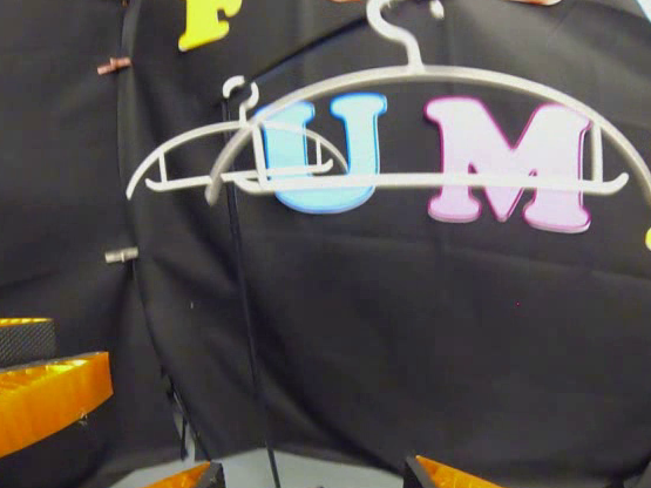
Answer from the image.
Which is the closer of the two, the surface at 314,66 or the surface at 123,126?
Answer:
The surface at 314,66.
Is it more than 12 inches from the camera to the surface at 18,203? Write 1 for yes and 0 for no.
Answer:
1
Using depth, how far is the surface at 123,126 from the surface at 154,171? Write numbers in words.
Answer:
Eight inches.
